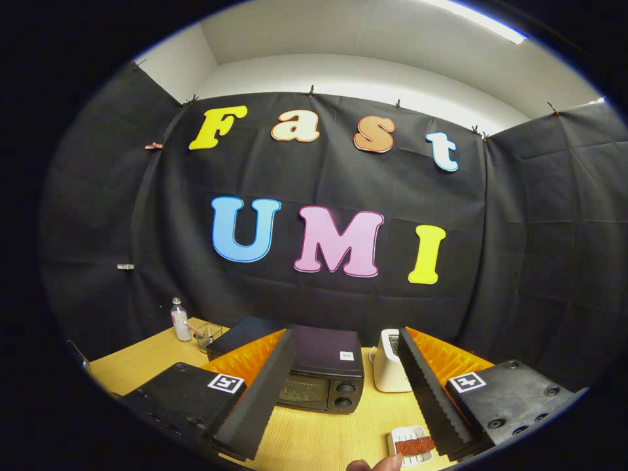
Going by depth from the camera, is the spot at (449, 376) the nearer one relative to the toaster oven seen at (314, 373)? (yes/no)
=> yes
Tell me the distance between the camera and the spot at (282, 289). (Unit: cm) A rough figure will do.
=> I'd estimate 87 cm.
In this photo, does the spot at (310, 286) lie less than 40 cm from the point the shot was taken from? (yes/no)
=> no
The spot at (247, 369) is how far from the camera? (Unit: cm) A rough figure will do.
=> I'd estimate 9 cm.
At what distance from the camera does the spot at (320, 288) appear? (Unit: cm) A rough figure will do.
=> Roughly 86 cm.
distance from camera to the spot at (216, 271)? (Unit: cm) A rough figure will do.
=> The spot at (216, 271) sits about 87 cm away.
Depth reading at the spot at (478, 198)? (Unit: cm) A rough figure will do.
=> That's 89 cm.
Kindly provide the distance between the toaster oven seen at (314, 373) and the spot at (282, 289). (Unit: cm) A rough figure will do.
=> 57 cm
